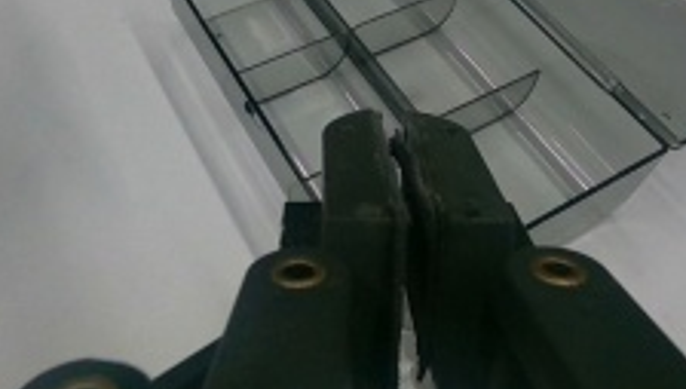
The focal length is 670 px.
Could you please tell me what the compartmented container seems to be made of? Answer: Clear plastic
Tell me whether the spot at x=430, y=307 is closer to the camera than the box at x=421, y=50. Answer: Yes
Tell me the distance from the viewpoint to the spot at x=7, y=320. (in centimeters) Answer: Roughly 24.3 cm from the viewpoint.
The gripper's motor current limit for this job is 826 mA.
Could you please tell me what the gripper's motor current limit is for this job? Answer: 826 mA
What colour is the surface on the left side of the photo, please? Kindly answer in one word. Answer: White
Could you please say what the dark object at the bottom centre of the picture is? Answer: A robot gripper
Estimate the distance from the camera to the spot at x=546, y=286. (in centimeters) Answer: Depth: 7.0 cm.
